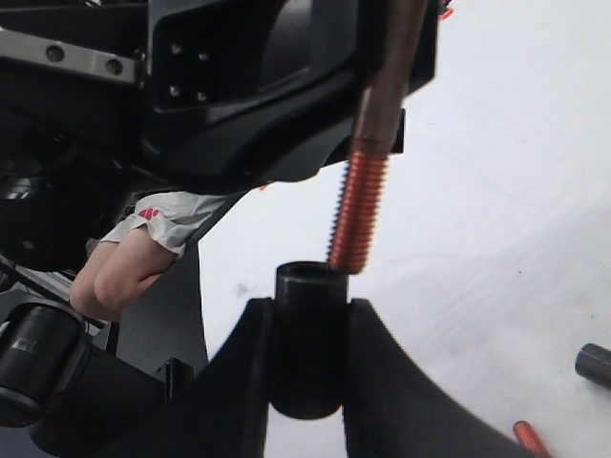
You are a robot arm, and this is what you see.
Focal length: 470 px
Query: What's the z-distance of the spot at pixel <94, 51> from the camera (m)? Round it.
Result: Maybe 0.13 meters.
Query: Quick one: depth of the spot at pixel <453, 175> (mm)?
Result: About 406 millimeters from the camera.
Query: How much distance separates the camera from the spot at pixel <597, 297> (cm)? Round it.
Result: It's about 26 centimeters away.
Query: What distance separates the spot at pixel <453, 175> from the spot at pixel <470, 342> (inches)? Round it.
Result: 6 inches
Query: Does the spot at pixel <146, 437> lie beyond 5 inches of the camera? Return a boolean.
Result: False
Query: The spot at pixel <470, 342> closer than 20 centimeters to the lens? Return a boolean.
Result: False
